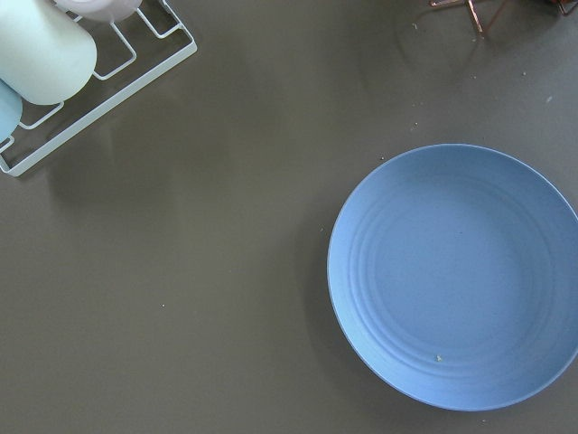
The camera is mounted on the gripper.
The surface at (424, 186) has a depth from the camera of 39.5cm.
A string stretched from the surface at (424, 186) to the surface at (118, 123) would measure 30.9cm.
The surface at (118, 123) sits 42.6cm from the camera.
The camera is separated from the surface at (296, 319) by 38.3cm.
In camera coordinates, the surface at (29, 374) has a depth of 38.3cm.
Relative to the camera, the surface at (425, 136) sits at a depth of 41.0cm.
